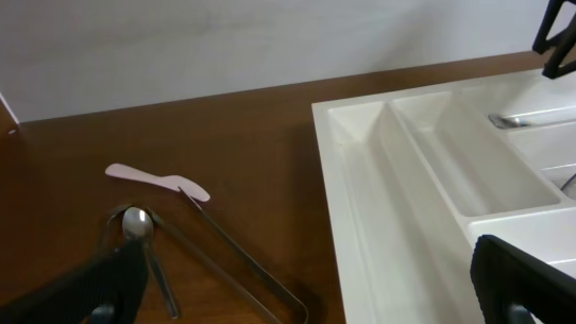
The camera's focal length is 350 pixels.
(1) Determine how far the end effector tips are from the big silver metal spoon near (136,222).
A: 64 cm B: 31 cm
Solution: B: 31 cm
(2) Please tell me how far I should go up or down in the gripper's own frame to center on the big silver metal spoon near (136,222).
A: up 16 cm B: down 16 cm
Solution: B: down 16 cm
